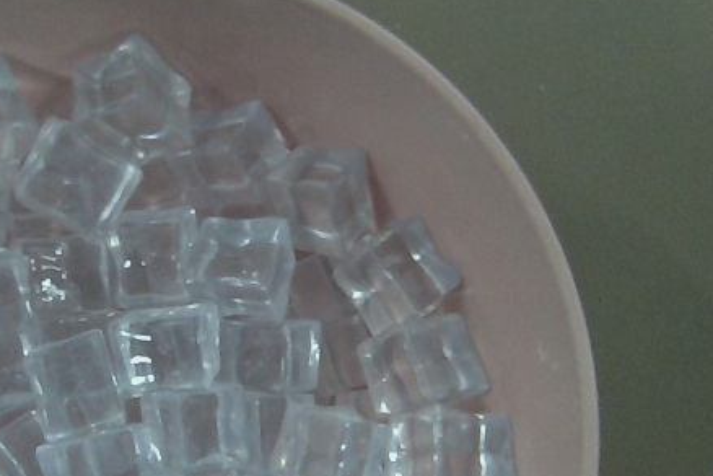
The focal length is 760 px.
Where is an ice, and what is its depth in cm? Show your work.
Position in the image: (240, 273)
Edges: (192, 261), (291, 270)
Apparent span = √((291 − 192)² + (270 − 261)²) = 99 px
Actual span ≈ 2.9 cm
Depth = focal length × actual span ÷ apparent span = 760 × 2.9 ÷ 99 = 22.3 cm
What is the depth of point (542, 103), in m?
0.271
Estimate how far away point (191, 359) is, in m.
0.211
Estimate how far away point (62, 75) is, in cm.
20.4
